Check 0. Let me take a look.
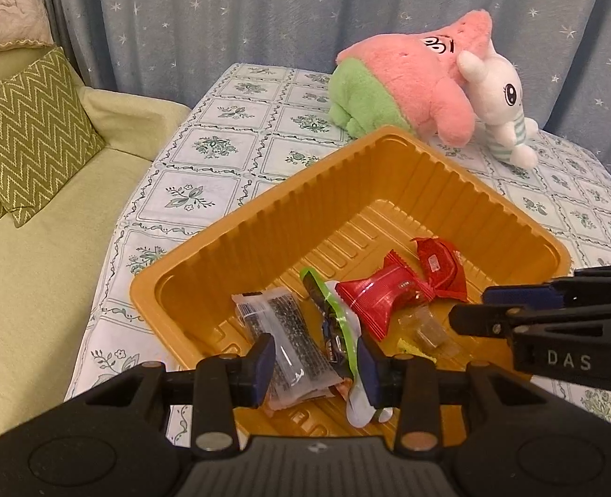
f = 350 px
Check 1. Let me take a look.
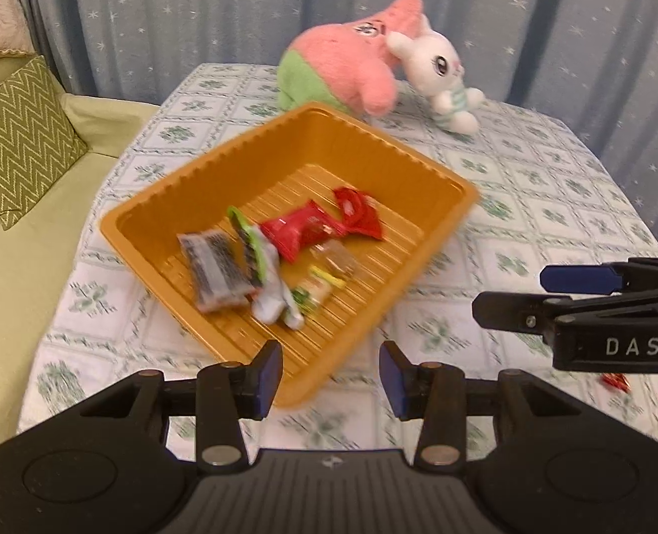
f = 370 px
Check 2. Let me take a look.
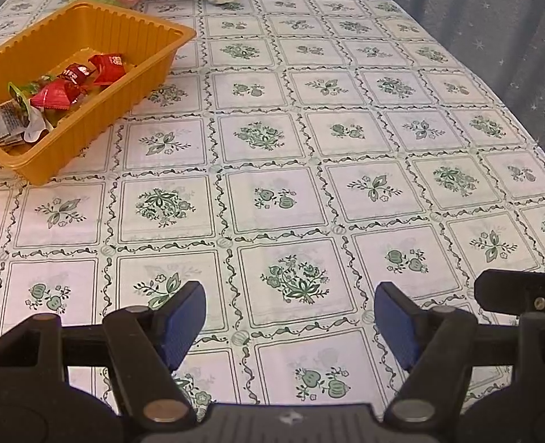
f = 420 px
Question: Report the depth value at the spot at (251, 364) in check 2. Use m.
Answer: 0.291 metres

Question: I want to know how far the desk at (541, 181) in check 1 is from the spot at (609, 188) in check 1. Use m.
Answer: 0.176 metres

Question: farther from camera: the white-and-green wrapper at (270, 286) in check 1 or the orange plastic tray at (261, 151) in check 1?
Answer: the orange plastic tray

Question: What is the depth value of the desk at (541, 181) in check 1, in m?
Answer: 0.484 metres

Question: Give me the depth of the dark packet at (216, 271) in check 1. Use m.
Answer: 0.289 metres

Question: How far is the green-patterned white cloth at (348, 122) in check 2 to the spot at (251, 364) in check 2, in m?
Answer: 0.301 metres

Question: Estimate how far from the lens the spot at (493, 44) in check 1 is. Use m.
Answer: 0.590 metres

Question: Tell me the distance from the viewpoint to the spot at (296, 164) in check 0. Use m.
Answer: 0.368 metres

